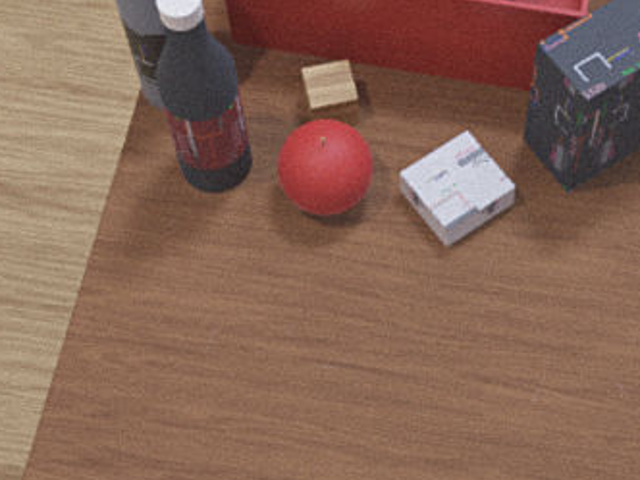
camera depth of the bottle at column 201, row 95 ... 41.5 inches
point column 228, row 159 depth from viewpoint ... 45.0 inches
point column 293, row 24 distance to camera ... 47.3 inches
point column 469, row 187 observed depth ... 44.9 inches
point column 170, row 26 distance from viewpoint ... 39.3 inches
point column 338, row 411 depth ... 43.1 inches
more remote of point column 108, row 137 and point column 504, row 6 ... point column 108, row 137
